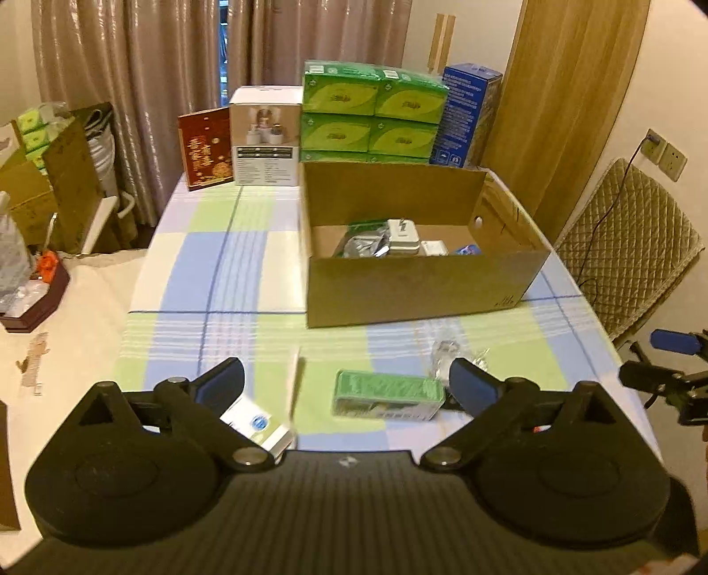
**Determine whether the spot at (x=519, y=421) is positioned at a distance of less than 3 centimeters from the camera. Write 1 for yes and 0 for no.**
0

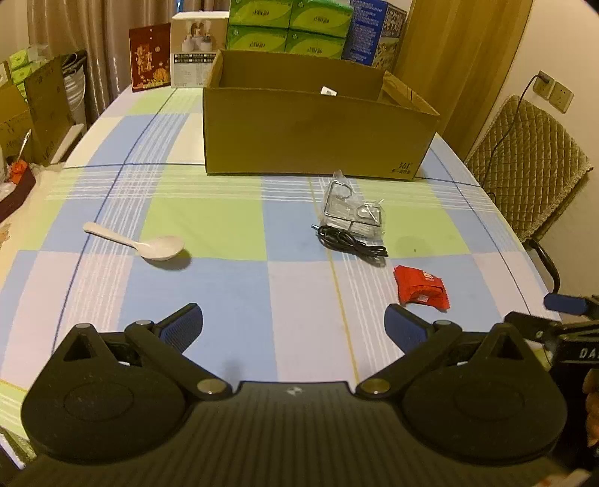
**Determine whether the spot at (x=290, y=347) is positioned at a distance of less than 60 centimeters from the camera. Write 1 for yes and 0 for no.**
1

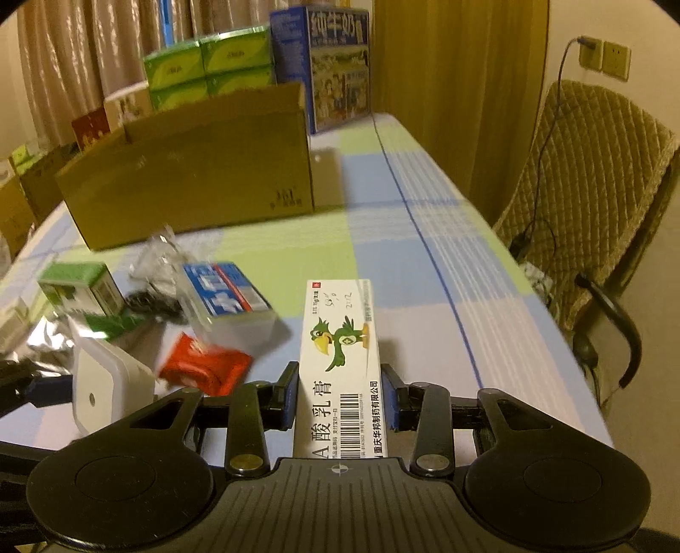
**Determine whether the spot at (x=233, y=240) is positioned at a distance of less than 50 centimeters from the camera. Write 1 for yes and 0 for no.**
1

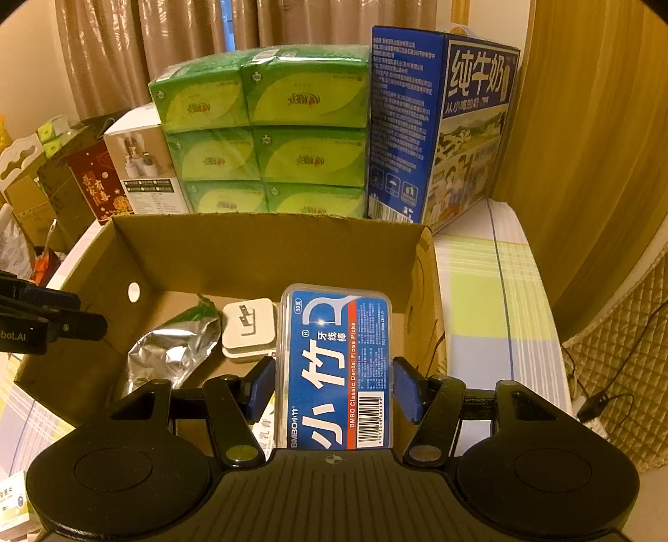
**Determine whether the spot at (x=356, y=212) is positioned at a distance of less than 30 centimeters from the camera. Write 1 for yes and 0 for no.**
0

